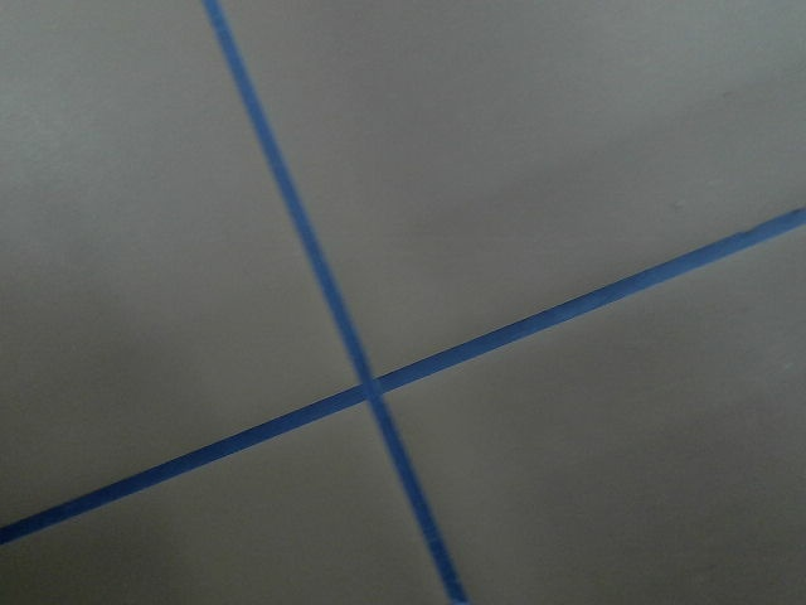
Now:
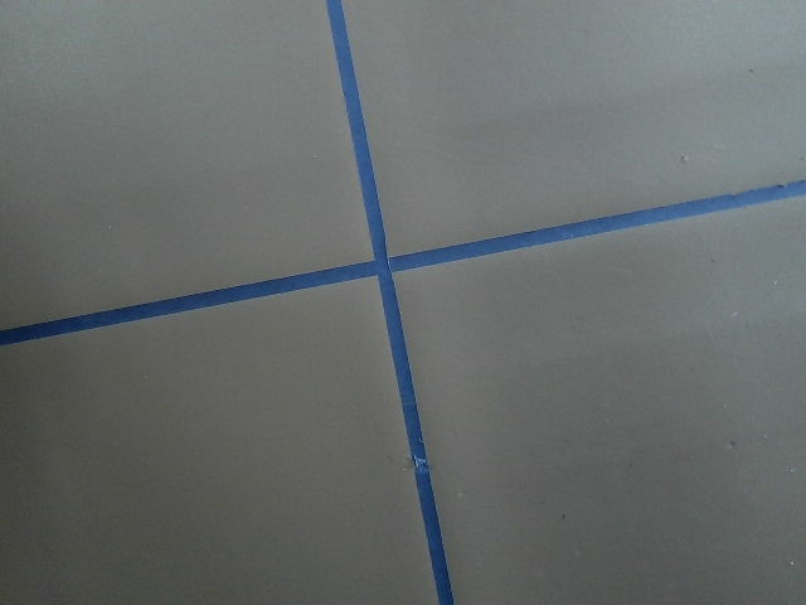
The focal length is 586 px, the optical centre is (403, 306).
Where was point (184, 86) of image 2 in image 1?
[133, 242]
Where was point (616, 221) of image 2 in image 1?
[619, 288]
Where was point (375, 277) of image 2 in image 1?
[365, 403]
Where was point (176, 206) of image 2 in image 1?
[143, 367]
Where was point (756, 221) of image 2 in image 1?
[781, 255]
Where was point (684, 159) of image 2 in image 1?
[679, 204]
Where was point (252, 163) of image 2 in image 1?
[213, 306]
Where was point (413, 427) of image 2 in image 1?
[440, 568]
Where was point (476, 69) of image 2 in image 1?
[428, 160]
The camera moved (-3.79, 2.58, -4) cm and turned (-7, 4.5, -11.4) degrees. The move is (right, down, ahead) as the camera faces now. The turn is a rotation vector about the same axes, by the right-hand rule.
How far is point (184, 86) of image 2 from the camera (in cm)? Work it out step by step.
In image 1: (133, 242)
Lens distortion: small
Corrected for the turn = (133, 242) rotated by (7, -4.5, 11.4) degrees = (94, 103)
Disparity in x = 94 - 184 = -90 px
Pixels from centre = 94 - 403 = -309 px
Depth = (focal length * move right - pixels from centre * move ahead) / disparity = (586 * (-3.79) - (-309) * (-4)) / (-90) = (-2220.94 - 1236) / (-90) = -3456.94 / (-90) = 38.4 cm
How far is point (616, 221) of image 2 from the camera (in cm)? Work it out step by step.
In image 1: (619, 288)
Lens distortion: small
Corrected for the turn = (619, 288) rotated by (7, -4.5, 11.4) degrees = (576, 256)
Disparity in x = 576 - 616 = -40 px
Pixels from centre = 576 - 403 = 173 px
Depth = (focal length * move right - pixels from centre * move ahead) / disparity = (586 * (-3.79) - 173 * (-4)) / (-40) = (-2220.94 - (-692)) / (-40) = -1528.94 / (-40) = 38.2 cm
